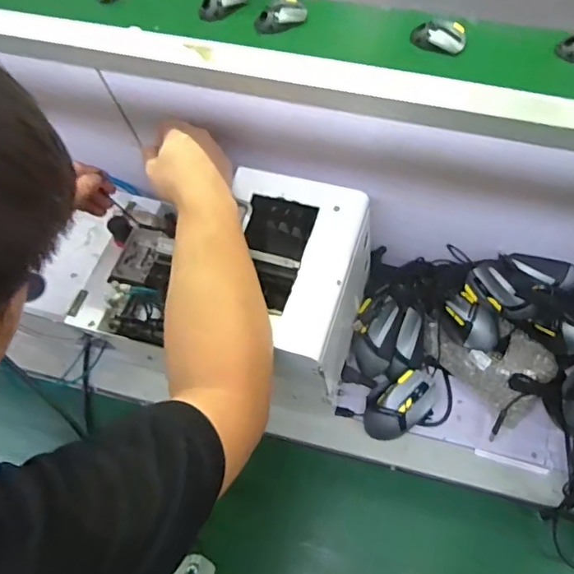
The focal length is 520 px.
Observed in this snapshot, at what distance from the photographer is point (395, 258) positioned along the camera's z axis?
2.587 feet

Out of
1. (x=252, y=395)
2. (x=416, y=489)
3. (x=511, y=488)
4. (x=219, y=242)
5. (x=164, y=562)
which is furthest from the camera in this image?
(x=416, y=489)

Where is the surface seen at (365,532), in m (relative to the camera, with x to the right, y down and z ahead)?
(0.147, 0.453, 0.936)

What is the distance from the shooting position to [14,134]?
28.4 centimetres

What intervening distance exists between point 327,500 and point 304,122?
0.69 m

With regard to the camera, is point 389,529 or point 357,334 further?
point 389,529

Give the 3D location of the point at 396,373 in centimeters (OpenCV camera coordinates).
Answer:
(16.5, 12.9, 74.8)

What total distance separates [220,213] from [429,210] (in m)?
0.35

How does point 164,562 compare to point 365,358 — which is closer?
point 164,562

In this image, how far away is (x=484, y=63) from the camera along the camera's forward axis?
3.591 ft

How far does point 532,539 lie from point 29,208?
79.9 cm

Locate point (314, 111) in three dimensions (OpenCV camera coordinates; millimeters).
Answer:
(41, -240, 708)

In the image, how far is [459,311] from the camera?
27.90 inches

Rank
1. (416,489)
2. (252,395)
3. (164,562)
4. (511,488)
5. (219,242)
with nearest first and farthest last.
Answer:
1. (164,562)
2. (252,395)
3. (219,242)
4. (511,488)
5. (416,489)

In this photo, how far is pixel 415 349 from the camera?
29.17 inches

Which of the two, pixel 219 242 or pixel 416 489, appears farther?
pixel 416 489

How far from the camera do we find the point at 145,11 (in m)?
1.35

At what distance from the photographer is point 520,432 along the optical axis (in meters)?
0.74

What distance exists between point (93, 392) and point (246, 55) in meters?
0.58

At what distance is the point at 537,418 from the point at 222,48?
2.167ft

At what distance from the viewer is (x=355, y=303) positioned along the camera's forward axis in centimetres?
75.9

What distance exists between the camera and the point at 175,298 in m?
0.52

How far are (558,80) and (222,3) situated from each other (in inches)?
31.29
